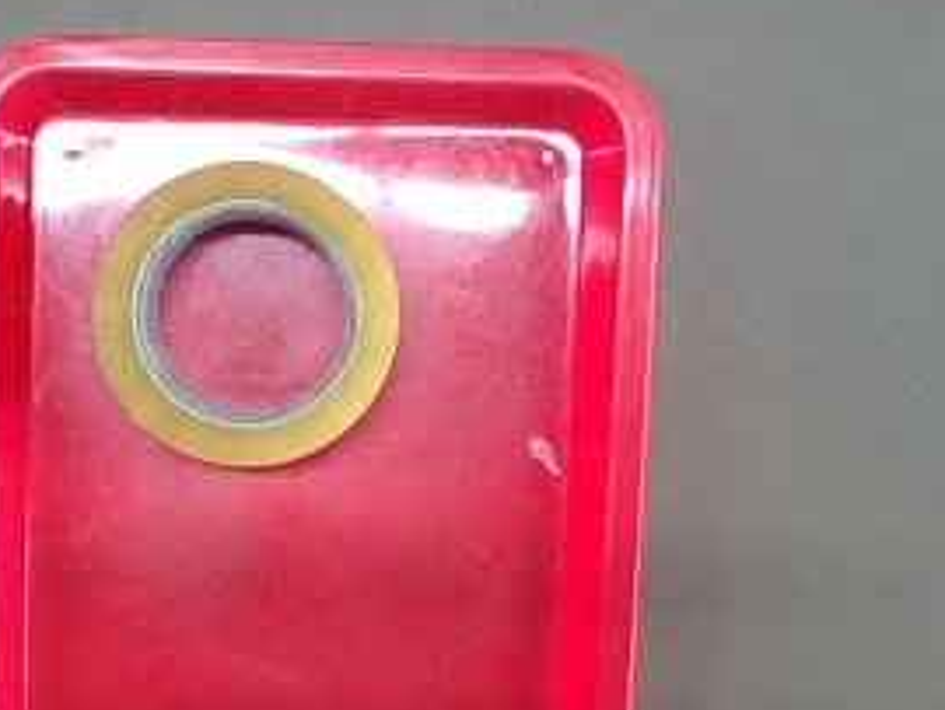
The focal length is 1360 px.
which is bigger, the tape or the red tray @ (x=330, y=676), in real life? Format: JSON
=> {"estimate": "red tray"}
What is the camera-frame offset (left/right, up/down, forward/back) of the red tray @ (x=330, y=676) relative to the tape @ (x=236, y=194)? Answer in mm. A rough figure will do. Count right and down and forward as positive. Format: JSON
=> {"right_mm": 36, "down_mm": 185, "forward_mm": 65}
